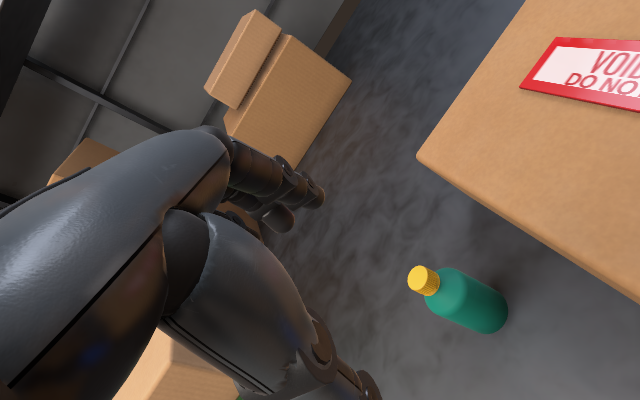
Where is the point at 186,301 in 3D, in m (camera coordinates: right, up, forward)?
(-0.029, -0.022, 0.081)

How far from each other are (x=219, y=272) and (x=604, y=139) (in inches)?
13.73

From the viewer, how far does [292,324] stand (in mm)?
97

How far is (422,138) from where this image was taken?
2.367ft

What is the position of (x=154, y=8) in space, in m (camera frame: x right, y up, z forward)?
(-0.579, 0.670, 1.325)

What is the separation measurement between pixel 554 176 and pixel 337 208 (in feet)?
1.828

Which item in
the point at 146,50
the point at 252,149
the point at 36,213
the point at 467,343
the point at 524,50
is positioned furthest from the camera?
the point at 146,50

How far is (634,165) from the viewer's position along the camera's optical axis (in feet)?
0.935

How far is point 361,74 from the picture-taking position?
42.10 inches

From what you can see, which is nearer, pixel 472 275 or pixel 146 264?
pixel 146 264

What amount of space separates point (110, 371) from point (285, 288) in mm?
43

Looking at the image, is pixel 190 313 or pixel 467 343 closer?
pixel 190 313

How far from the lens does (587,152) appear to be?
31.8cm

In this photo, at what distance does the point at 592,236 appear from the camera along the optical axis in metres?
0.287

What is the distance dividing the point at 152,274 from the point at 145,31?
153.2cm

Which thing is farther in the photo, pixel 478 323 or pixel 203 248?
pixel 478 323

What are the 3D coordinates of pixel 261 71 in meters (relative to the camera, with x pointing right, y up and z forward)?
(-0.169, 0.371, 1.094)

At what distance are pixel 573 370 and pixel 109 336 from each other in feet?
1.460

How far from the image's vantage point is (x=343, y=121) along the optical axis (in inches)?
40.67

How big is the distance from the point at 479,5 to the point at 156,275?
867 mm

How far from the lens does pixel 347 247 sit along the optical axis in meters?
0.767

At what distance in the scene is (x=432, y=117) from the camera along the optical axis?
0.724m

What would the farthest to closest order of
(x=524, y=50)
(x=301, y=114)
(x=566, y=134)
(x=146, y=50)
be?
(x=146, y=50)
(x=301, y=114)
(x=524, y=50)
(x=566, y=134)
